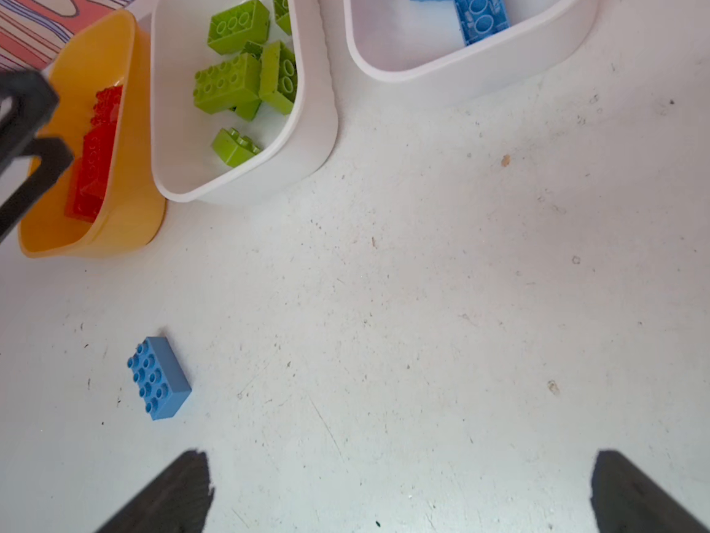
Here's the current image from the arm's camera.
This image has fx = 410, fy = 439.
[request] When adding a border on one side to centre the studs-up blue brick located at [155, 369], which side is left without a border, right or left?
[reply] right
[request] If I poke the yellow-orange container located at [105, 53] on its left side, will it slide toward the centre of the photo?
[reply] yes
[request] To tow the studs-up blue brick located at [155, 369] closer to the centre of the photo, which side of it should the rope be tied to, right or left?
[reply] right
